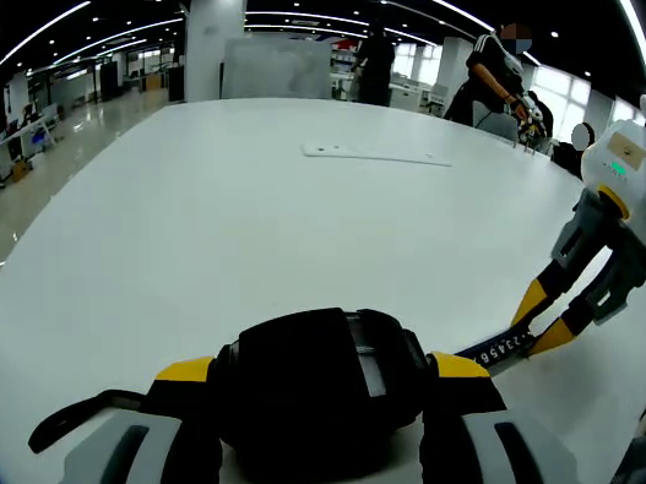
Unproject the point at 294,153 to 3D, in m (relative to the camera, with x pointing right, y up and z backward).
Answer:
(-0.046, 0.143, -0.402)

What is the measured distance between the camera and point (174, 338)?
0.144 metres

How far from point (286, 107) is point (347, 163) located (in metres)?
0.464

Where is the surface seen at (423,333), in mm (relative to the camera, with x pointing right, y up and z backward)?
(73, -67, -171)

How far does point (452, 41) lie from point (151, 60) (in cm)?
632.9

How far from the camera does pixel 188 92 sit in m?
3.563

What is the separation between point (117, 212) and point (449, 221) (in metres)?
0.410

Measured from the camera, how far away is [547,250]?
281 mm

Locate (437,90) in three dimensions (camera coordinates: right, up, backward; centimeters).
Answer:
(234.7, 317.2, -434.8)

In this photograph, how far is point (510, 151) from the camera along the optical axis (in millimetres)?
836

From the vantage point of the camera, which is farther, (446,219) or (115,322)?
(446,219)

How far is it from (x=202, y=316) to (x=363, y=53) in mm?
2794

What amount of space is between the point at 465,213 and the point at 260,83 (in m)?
0.898

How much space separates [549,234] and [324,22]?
21.472 feet

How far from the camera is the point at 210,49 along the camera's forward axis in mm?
3214

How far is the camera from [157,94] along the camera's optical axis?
3559 millimetres

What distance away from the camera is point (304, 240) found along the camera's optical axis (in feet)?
0.780

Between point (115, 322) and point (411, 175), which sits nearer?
point (115, 322)

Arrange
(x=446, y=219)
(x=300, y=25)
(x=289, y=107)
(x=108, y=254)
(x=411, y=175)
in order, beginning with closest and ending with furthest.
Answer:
(x=108, y=254) → (x=446, y=219) → (x=411, y=175) → (x=289, y=107) → (x=300, y=25)

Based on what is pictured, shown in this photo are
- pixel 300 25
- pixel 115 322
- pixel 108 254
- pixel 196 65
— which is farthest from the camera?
pixel 300 25

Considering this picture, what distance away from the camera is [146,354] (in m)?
0.130

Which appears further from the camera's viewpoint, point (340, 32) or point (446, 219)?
point (340, 32)

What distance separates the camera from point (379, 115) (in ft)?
2.566
